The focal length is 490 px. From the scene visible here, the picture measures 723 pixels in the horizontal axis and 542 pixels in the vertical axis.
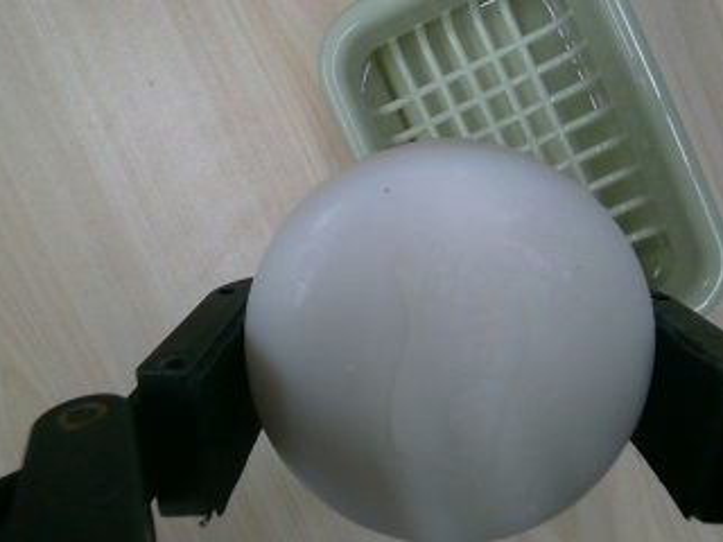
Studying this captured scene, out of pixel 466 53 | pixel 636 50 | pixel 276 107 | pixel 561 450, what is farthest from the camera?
pixel 276 107

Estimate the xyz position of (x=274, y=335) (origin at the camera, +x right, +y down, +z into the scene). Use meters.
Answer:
(-0.012, 0.009, 0.072)

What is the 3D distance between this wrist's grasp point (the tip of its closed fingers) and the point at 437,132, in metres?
0.065

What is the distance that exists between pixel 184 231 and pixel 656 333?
0.153 metres

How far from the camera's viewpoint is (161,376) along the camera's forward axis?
0.217 ft

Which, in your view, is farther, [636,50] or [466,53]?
[466,53]

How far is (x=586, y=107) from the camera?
145mm

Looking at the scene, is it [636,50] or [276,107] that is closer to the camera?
[636,50]

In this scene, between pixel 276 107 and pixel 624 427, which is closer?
pixel 624 427

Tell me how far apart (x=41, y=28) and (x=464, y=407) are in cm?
19.8

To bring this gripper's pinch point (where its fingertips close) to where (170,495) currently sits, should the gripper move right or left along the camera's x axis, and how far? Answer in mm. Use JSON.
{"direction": "left", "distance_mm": 41}

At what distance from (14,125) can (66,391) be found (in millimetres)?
100

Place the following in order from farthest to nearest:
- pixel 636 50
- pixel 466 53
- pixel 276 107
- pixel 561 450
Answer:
pixel 276 107, pixel 466 53, pixel 636 50, pixel 561 450

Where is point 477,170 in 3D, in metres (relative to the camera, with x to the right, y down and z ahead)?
(0.016, -0.014, 0.068)

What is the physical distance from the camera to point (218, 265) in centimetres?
17.9

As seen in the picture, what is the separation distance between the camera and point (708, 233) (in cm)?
12.6

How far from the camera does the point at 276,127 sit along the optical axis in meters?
0.172

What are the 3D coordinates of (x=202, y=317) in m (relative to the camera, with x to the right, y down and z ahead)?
(-0.026, 0.008, 0.081)

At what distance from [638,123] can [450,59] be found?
2.26 inches

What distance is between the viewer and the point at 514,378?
2.59 inches

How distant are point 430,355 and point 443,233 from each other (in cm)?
1.7

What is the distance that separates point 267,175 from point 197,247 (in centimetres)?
3.7

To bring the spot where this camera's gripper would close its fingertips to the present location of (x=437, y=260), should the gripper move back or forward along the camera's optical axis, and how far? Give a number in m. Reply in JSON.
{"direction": "back", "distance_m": 0.046}

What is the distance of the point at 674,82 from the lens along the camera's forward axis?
155mm

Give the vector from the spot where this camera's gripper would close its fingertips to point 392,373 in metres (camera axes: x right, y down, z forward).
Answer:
(-0.010, 0.008, -0.044)

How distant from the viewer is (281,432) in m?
0.075

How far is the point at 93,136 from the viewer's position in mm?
180
